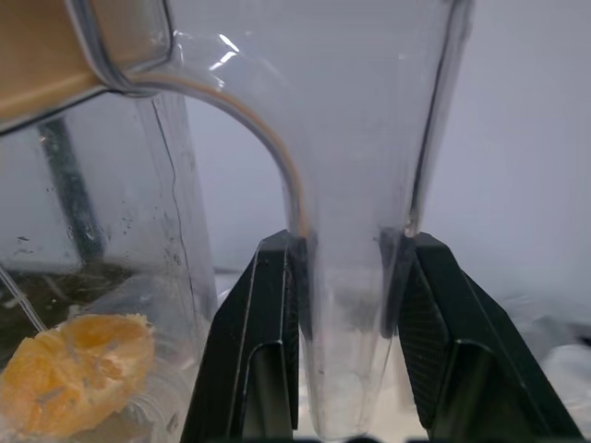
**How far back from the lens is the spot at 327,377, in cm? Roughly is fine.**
It's roughly 9 centimeters from the lens.

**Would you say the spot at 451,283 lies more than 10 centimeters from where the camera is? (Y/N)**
N

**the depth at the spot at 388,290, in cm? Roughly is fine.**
The camera is 8 centimeters from the spot at 388,290.

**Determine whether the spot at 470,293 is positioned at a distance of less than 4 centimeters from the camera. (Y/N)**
N

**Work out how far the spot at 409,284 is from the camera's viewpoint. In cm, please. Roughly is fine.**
Estimated at 8 centimeters.

